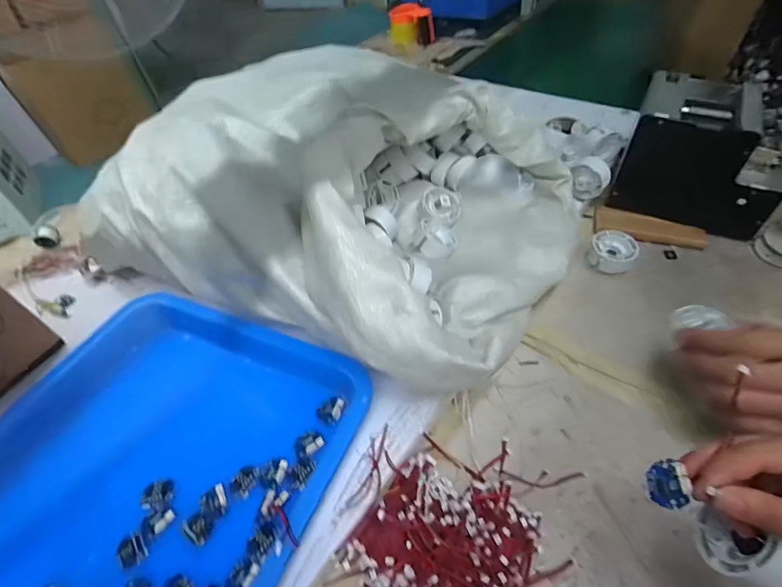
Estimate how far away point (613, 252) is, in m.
0.529
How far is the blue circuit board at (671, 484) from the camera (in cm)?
25.7
